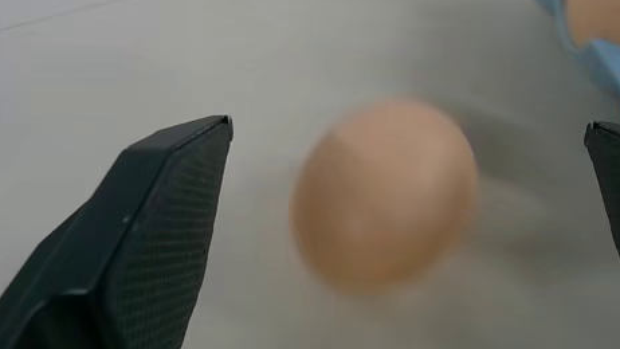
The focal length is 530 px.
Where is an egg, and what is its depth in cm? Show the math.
Position in the image: (383, 192)
Opposite edges: (330, 130), (435, 261)
Apparent span = √((435 − 330)² + (261 − 130)²) = 168 px
Real span ≈ 3.8 cm
Depth = focal length × real span / apparent span = 530 × 3.8 / 168 = 12.0 cm
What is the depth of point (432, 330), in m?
0.110
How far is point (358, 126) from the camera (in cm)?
12.6
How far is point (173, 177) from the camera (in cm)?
7.3
